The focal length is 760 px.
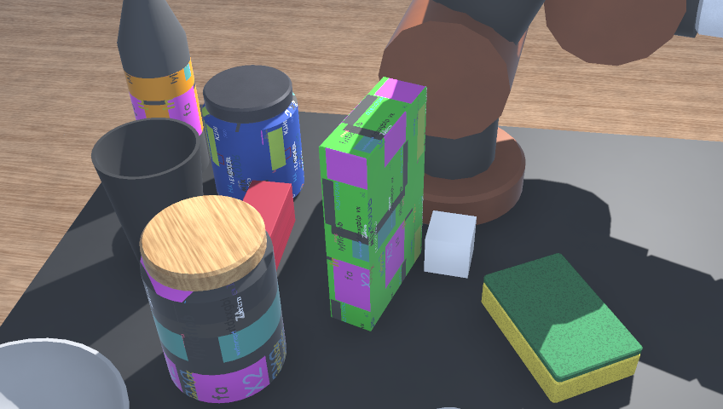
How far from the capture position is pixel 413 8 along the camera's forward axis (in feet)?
2.00

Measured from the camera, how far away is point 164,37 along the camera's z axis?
0.65 metres

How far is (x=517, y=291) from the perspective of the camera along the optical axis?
57.6 cm

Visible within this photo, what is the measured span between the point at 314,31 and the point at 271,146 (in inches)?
85.48

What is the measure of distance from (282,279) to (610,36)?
32.7cm

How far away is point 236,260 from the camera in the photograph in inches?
18.47

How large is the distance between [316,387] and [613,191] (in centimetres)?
34.5

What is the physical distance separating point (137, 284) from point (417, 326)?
0.23m

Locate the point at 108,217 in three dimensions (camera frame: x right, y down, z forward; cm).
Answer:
(-23.2, 1.2, 70.2)

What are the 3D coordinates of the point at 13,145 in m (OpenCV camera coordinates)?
(-1.019, -0.173, 2.238)

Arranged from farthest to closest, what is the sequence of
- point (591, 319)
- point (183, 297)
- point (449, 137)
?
point (449, 137) > point (591, 319) > point (183, 297)

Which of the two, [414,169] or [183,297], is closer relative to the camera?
[183,297]

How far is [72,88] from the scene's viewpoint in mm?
2484

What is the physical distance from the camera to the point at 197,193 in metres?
0.60

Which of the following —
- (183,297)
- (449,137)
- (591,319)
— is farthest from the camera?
(449,137)

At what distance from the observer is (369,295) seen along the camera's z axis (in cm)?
56.2

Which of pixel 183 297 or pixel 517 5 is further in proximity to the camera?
pixel 517 5

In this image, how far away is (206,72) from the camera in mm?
2545

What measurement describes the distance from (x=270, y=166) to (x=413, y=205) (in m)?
0.14

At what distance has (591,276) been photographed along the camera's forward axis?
629mm

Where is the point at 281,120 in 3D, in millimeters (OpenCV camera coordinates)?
(-68, -72, 652)

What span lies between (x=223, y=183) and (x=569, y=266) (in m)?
0.31
